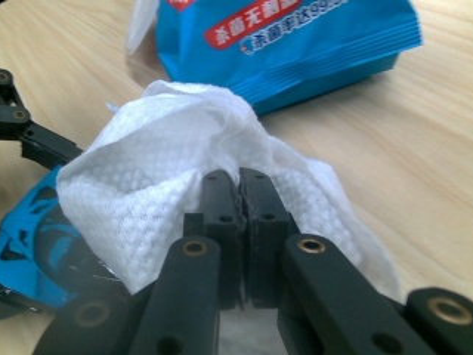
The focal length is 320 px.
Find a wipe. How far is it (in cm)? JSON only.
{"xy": [186, 132], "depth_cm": 9.5}
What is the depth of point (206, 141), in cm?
9.4
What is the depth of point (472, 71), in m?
0.16
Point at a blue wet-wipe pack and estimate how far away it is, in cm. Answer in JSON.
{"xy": [280, 49], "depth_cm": 14.6}
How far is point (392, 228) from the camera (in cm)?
13.0
